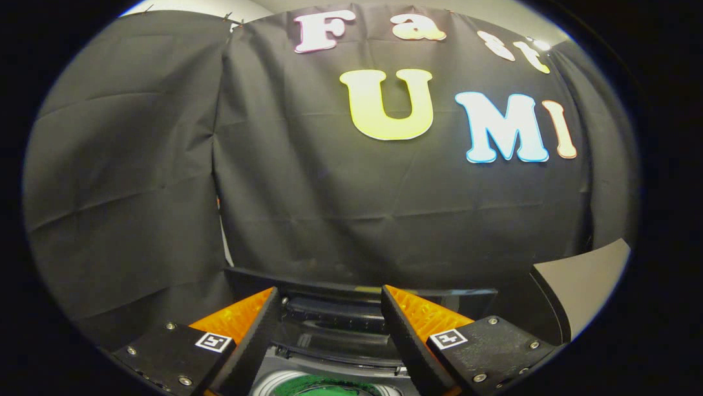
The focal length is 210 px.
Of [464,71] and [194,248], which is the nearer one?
[194,248]

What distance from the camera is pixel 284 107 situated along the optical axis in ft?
2.071

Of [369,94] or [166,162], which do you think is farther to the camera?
[369,94]

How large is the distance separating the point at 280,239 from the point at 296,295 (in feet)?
1.584

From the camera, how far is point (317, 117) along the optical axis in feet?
2.125

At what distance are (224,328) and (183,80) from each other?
2.828 ft

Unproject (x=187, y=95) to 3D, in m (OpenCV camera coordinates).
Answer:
(-0.561, -0.424, 0.487)

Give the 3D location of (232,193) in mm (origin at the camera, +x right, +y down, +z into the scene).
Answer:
(-385, -20, 610)

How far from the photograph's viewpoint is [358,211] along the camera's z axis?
672 millimetres

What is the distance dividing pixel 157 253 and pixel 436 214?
0.900 m

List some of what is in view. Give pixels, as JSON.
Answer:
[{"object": "raised black lid", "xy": [360, 293]}]

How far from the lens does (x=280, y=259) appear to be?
66.3 cm

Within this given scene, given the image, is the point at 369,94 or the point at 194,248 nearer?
the point at 194,248

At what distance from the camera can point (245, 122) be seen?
0.609 meters

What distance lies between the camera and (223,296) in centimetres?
55.7

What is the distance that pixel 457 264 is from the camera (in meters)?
0.670

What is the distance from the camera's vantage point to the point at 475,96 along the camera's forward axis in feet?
1.927

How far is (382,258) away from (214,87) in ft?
3.143
